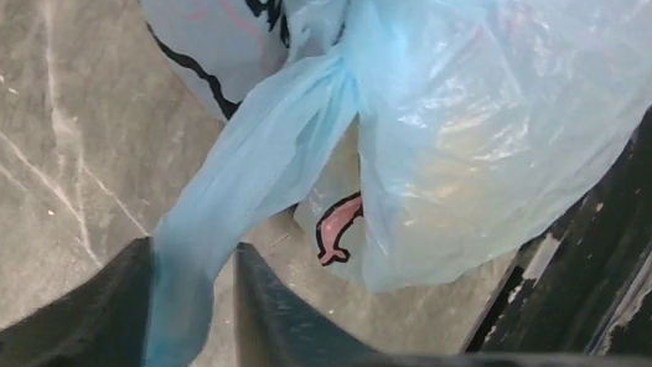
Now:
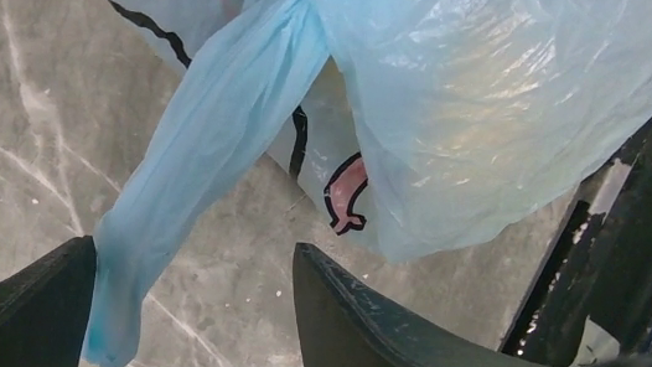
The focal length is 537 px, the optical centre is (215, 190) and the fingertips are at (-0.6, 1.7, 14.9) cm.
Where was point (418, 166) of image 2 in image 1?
[410, 208]
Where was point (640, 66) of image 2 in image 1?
[582, 151]
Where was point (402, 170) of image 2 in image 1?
[396, 210]
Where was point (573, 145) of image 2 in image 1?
[528, 207]
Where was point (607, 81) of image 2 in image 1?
[559, 159]
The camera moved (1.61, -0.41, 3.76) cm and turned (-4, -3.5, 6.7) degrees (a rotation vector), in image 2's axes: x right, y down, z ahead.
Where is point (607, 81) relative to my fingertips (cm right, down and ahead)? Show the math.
Same point in image 1: (559, 159)
Lens distortion: small
Without the rotation = (559, 159) rotated by (4, 3.5, -6.7) degrees = (602, 75)
Shift in y = 75 − 81 = -6 px, too small to triangulate
Depth ≈ 16.0 cm
Right of the camera ≈ 11.9 cm
Down from the camera ≈ -3.3 cm
From the fingertips = (right, down, depth) − fingertips = (11.9, -3.3, 16.0) − (-0.6, 1.7, 14.9) = (12.5, -5.0, 1.1) cm
Between the fingers? no
